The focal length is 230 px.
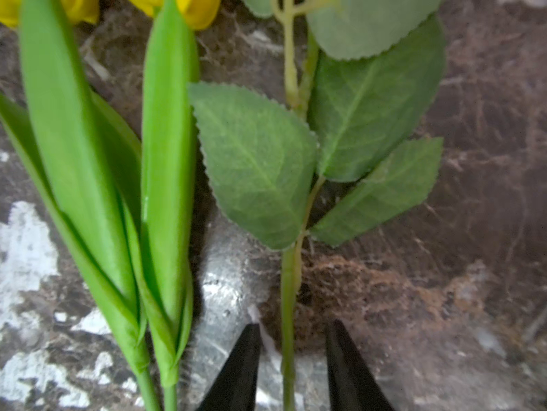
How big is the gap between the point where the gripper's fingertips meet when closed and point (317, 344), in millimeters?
14

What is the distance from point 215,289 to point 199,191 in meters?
0.039

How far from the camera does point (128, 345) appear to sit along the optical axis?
92 millimetres

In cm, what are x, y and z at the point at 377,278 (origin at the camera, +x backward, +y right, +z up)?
(-9.1, 4.3, -2.8)

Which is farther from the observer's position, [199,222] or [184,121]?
[199,222]

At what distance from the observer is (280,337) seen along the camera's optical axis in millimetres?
99

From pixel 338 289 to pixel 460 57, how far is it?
92 mm

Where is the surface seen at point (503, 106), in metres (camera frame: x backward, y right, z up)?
(-0.078, 0.083, 0.033)

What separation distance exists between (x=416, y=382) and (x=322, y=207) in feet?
0.273

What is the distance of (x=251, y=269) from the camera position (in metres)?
0.097

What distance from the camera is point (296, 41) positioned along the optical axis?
3.26 inches

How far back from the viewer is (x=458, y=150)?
0.267 ft

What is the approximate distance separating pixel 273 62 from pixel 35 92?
0.072 metres

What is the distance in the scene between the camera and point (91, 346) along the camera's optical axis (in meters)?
0.111

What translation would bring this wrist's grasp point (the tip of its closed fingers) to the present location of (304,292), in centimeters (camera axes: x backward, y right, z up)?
(-0.1, 0.6, 1.7)

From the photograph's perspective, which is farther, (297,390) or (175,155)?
(297,390)

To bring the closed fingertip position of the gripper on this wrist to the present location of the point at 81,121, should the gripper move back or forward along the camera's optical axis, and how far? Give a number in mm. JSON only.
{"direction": "back", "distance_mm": 23}

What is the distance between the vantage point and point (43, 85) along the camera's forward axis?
0.227 ft

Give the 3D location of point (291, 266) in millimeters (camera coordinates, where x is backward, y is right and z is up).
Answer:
(-91, 7, -23)

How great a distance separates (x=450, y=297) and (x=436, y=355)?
0.025m

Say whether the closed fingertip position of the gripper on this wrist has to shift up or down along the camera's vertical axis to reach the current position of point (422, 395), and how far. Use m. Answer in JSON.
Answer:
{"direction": "down", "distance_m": 0.026}

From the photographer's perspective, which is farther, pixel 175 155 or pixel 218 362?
pixel 218 362

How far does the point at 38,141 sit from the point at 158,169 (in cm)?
3.6

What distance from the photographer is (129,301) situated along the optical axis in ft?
0.281

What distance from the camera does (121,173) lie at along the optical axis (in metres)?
0.085
